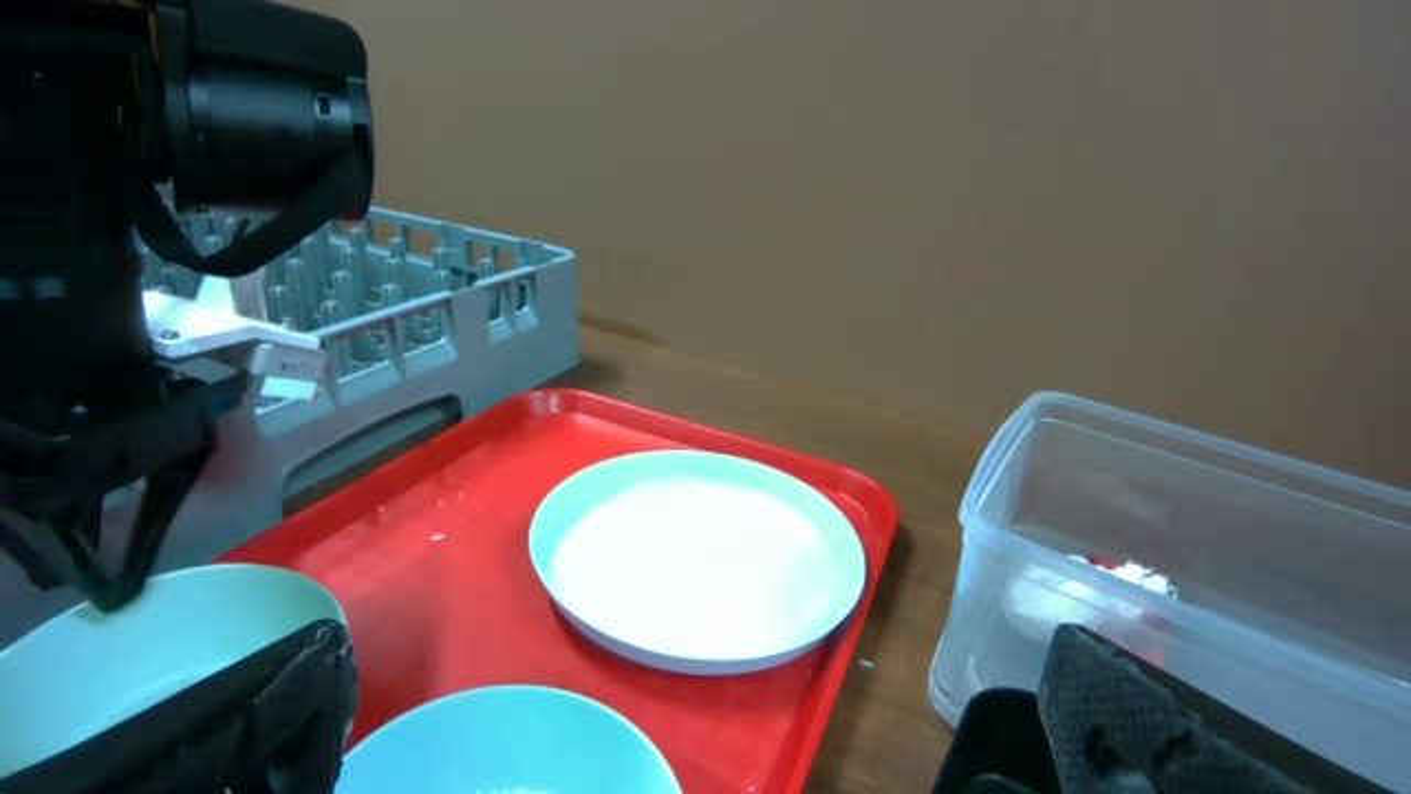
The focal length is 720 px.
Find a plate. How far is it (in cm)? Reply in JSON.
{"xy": [695, 550], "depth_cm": 41.6}
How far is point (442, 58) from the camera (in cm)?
72.5
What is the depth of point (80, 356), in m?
0.213
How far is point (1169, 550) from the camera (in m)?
0.405
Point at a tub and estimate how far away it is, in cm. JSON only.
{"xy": [1193, 530], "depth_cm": 39.4}
